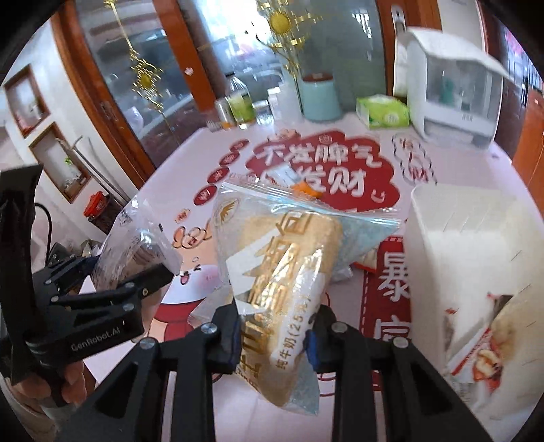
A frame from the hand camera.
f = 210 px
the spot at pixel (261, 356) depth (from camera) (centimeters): 8.7
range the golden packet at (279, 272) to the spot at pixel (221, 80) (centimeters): 73.8
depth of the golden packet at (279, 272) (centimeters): 9.4
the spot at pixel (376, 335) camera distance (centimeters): 19.1
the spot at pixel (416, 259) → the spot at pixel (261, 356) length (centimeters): 19.2
